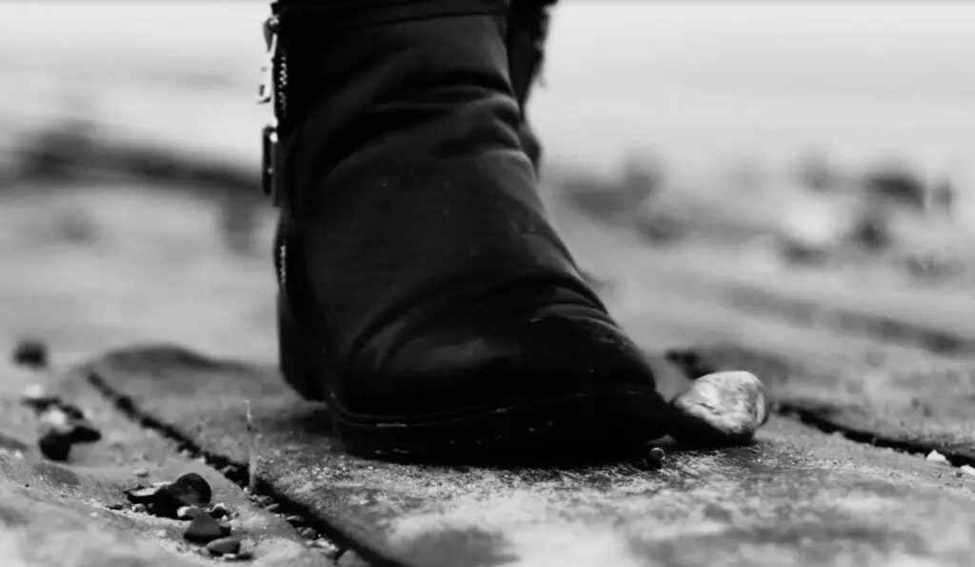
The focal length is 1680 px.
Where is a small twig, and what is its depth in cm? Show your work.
Pixel: (251, 450)
Edges: (249, 400), (252, 493)
Apparent size = √((252 − 249)² + (493 − 400)²) = 93 px
Real size ≈ 4.5 cm
Depth = focal length × real size ÷ apparent size = 1680 × 4.5 ÷ 93 = 81.3 cm
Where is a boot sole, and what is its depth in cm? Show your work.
Pixel: (491, 421)
Edges: (287, 380), (661, 436)
Apparent size = √((661 − 287)² + (436 − 380)²) = 378 px
Real size ≈ 18.0 cm
Depth = focal length × real size ÷ apparent size = 1680 × 18.0 ÷ 378 = 80.0 cm
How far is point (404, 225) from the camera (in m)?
0.858
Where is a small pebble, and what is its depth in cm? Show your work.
Pixel: (721, 410)
Edges: (670, 432), (766, 395)
Apparent size = √((766 − 670)² + (432 − 395)²) = 103 px
Real size ≈ 5.2 cm
Depth = focal length × real size ÷ apparent size = 1680 × 5.2 ÷ 103 = 84.8 cm
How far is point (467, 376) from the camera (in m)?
0.802
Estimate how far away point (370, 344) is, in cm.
83.8
